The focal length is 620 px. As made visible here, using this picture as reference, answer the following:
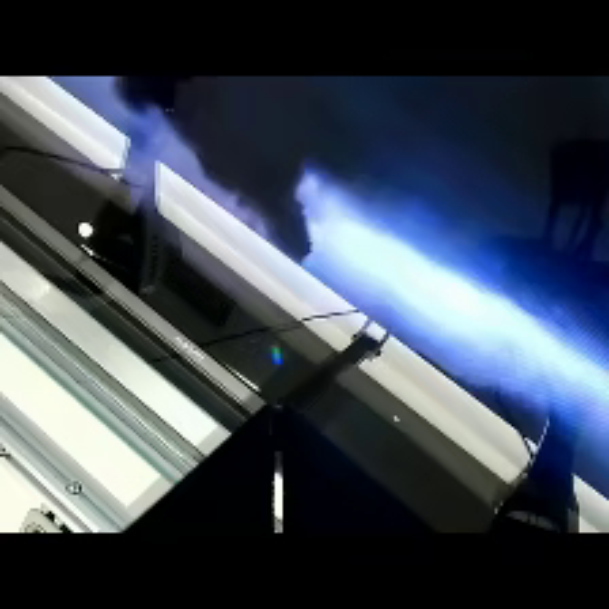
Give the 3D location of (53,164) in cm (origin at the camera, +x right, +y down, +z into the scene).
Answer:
(-14.3, -11.8, 42.3)

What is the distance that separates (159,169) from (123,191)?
0.04 m

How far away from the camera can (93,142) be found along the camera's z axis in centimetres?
40.7

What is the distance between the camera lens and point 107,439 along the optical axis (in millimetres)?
425

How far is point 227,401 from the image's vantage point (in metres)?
0.42

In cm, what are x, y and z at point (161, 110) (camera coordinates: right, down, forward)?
(-6.1, -13.5, 36.8)

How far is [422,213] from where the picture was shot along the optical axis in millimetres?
312

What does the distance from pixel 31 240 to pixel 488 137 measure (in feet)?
1.01

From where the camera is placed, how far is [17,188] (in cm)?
43.5

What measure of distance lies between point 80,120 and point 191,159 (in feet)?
0.30

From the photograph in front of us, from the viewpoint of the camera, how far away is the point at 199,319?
0.41m

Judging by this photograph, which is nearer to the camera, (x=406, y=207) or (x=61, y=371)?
(x=406, y=207)

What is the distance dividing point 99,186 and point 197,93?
10.2 cm

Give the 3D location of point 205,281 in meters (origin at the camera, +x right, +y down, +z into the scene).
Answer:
(-0.039, -0.037, 0.406)

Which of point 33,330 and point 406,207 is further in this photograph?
point 33,330

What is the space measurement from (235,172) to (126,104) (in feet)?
0.27

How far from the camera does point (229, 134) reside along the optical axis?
0.35 metres

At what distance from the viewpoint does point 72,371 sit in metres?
0.43

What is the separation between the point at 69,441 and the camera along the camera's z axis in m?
0.43

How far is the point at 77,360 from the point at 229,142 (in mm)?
187
